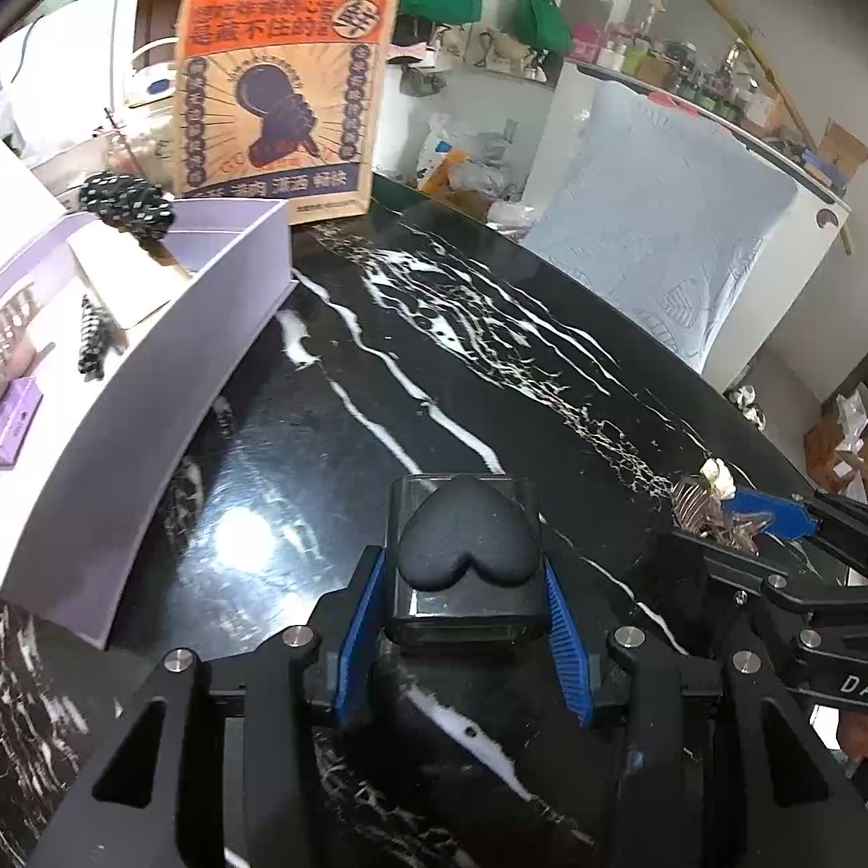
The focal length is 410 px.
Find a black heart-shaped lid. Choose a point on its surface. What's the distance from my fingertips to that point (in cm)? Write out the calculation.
Where the fingertips would meet: pixel (458, 559), depth ≈ 13.1 cm
Black heart-shaped lid: pixel (466, 525), depth ≈ 10.0 cm
Forward = object depth - fingertip depth = 10.0 - 13.1 = -3.1 cm
Right of the fingertips ≈ 0.2 cm
Down from the fingertips ≈ -1.7 cm
Distance = √(forward² + right² + down²) = √((-3.1)² + 0.2² + (-1.7)²) = 3.5 cm
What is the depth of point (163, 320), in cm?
11.5
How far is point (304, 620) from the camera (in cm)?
12.4
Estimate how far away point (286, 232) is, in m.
0.189
